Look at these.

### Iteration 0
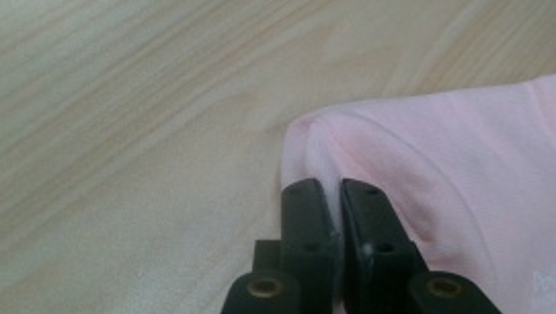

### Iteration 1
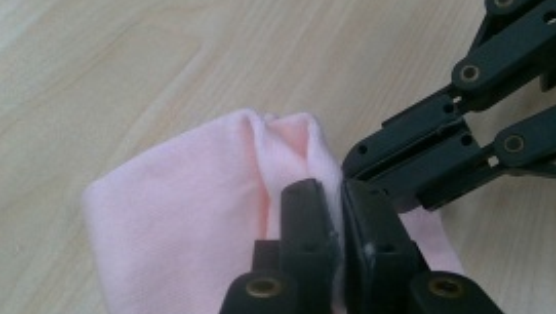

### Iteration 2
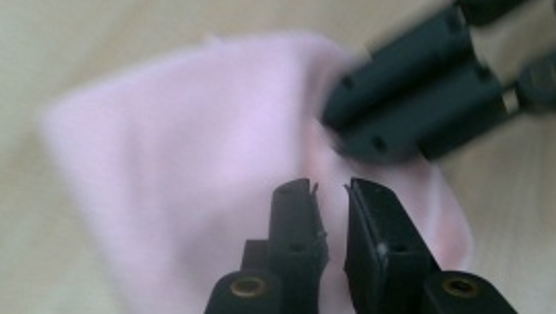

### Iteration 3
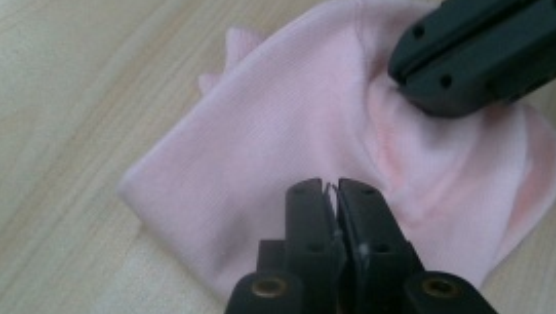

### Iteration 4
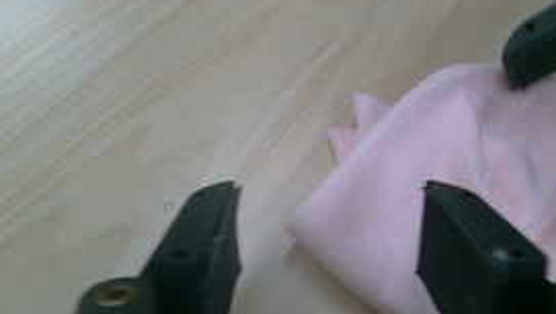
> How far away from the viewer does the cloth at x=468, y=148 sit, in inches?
5.0 inches.
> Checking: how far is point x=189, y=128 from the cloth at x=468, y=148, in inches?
3.6 inches.
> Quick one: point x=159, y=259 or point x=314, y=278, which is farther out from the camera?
Point x=314, y=278.
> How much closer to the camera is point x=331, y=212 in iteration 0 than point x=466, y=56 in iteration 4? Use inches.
3.4 inches.
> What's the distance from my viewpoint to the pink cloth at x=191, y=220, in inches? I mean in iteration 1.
4.3 inches.
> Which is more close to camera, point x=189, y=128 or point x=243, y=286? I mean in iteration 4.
Point x=243, y=286.
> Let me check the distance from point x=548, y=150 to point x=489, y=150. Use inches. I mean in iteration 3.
1.1 inches.
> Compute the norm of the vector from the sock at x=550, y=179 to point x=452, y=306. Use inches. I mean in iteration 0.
3.0 inches.
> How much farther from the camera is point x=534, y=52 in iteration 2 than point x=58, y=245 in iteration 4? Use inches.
1.4 inches.
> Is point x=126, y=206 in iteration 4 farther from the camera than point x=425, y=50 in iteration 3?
Yes.
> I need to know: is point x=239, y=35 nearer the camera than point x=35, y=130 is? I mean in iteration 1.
No.
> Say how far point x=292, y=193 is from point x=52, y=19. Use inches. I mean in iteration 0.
4.2 inches.
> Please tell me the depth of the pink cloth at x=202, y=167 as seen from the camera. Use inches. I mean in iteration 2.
4.0 inches.
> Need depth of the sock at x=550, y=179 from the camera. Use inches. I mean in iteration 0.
4.7 inches.
